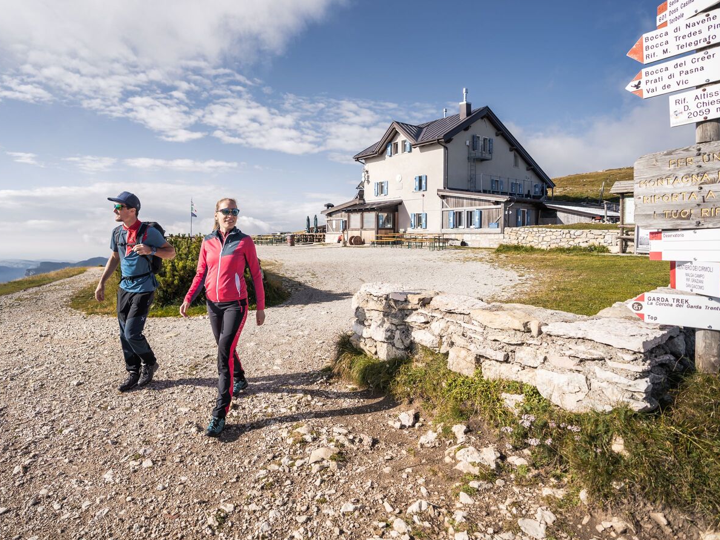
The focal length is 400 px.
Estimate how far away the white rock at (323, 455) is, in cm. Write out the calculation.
Opposite edges: (309, 458), (338, 450)
Physical size: about 28.8 cm
Size in pixels = sqrt((338 - 309)^2 + (458 - 450)^2) = 30 px
Distance = focal length * physical size / size in pixels = 400 * 28.8 / 30 = 384.0 cm
